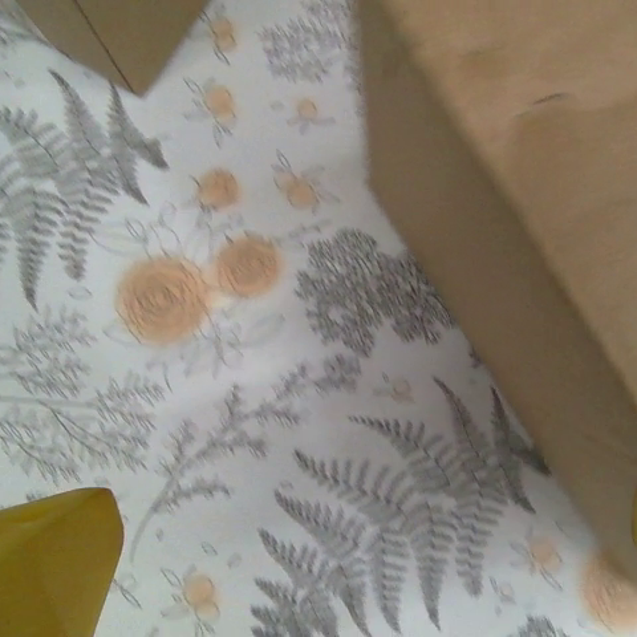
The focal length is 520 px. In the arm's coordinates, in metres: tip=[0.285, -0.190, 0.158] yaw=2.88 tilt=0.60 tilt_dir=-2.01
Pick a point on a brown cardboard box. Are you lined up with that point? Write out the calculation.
Brown cardboard box: at (126, 40)
Spot straight below the gripper: (337, 440)
Offset right in the image ≈ -0.087 m
Offset up in the image ≈ 0.166 m
Image right, in the arm's axes = (cos(yaw), sin(yaw)) = (cos(2.88), sin(2.88)) = (-0.966, 0.259)
Image up, in the arm's axes = (-sin(yaw), cos(yaw)) = (-0.259, -0.966)
Move = offset right × image right + offset up × image up = -0.087 × (-0.966, 0.259) + 0.166 × (-0.259, -0.966) = (0.041, -0.183) m
Target = tip + move = (0.285, -0.190) + (0.041, -0.183) = (0.326, -0.373) m
Distance to move = √(0.041² + (-0.183)²) = 0.188 m
Lined up (within 0.02 m)? 0.188 ≥ 0.02, so no
